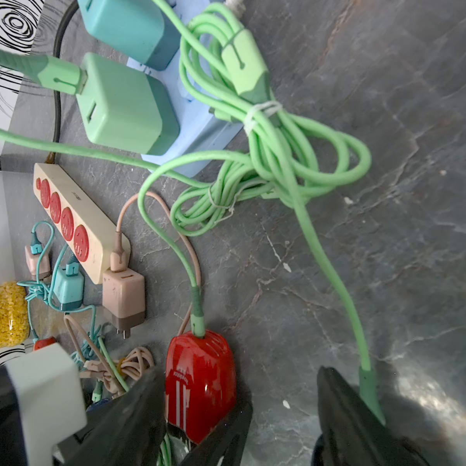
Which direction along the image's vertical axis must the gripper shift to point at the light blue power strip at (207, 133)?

up

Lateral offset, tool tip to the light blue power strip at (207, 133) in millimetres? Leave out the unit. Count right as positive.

-21

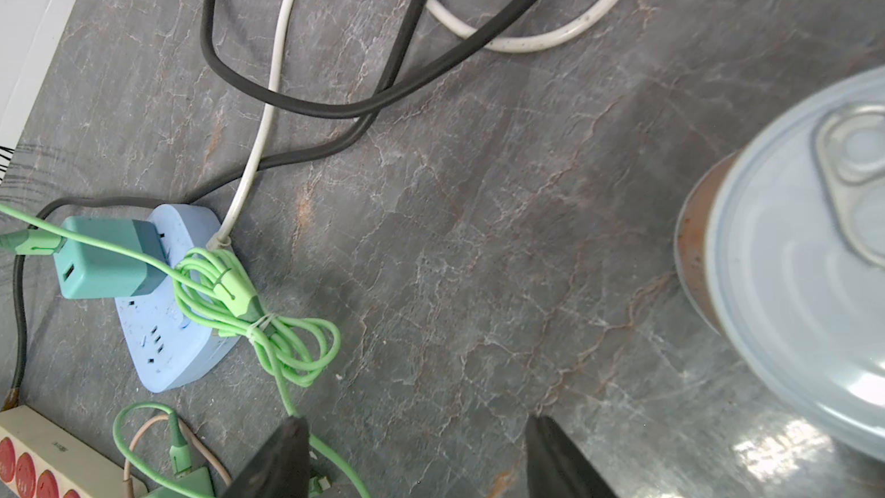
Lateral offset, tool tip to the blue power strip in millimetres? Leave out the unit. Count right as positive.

-152

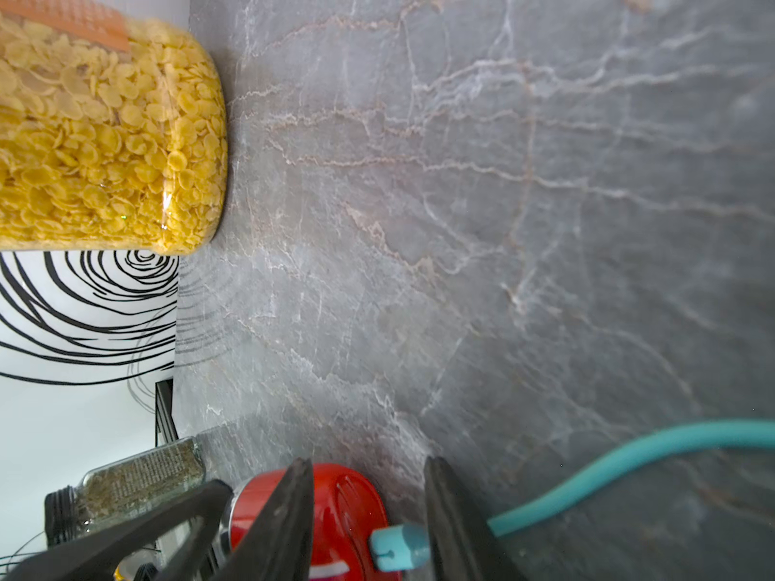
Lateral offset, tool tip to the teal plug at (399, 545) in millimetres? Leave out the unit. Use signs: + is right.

9

